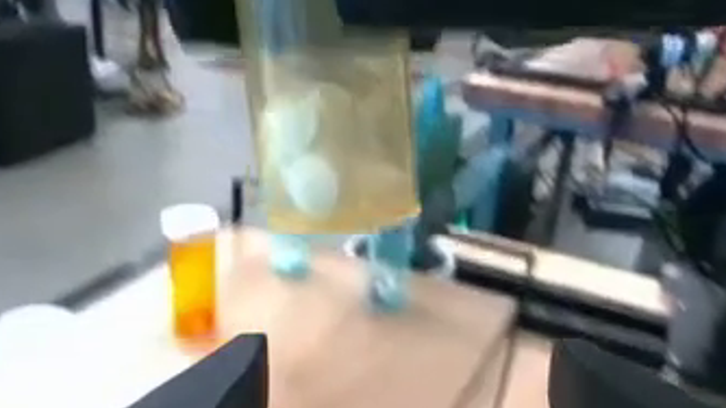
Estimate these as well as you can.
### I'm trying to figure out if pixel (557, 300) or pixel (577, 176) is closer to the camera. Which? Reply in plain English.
Pixel (557, 300), I think.

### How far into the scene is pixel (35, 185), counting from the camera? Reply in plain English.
About 3.07m.

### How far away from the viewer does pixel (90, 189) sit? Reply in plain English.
3.08m from the camera.

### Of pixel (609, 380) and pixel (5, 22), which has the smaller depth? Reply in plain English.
Pixel (609, 380) sits closer.

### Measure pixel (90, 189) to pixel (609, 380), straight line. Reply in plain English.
Straight line: 3.23m.

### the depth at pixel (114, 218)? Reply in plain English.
About 2.84m from the camera.

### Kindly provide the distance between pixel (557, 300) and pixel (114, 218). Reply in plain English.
I get 2.47m.

